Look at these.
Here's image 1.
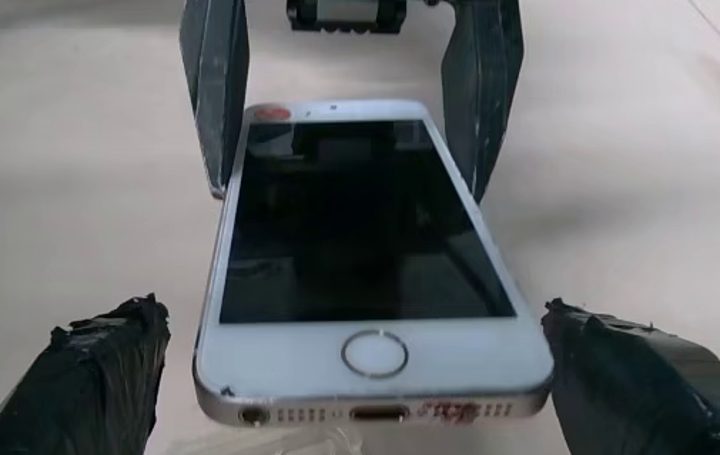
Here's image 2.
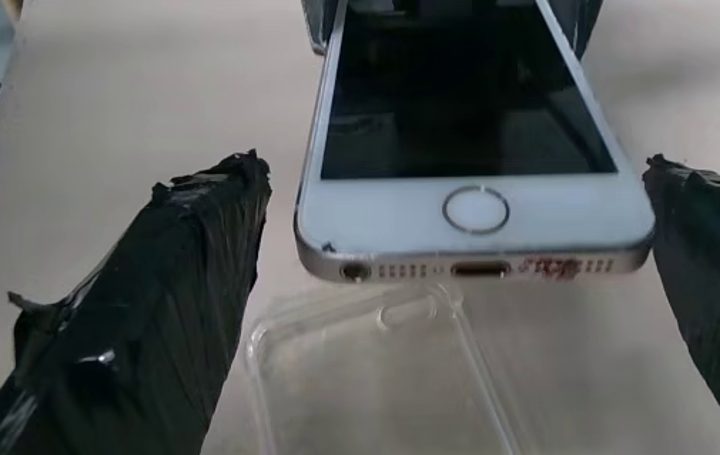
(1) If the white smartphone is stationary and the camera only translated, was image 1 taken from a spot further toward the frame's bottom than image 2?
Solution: no
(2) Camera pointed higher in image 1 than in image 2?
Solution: yes
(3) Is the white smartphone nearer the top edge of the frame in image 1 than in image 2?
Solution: no
